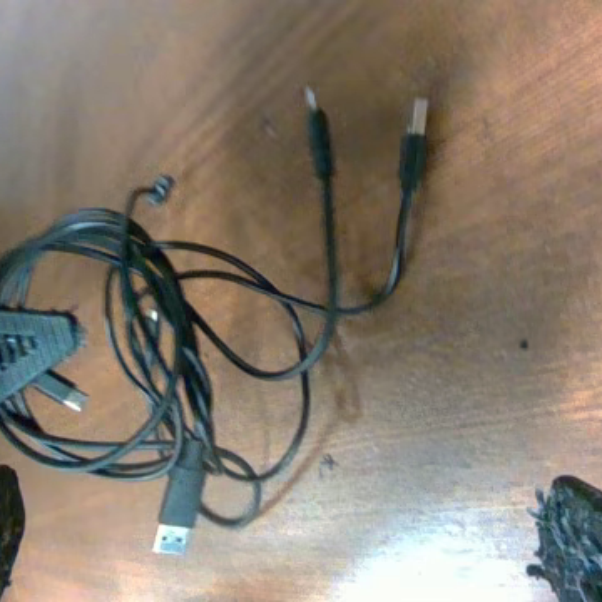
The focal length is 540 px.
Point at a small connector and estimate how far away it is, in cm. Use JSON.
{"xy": [183, 499], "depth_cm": 21.6}
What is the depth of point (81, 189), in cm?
43.9
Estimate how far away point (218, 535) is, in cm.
34.4
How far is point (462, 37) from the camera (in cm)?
19.1
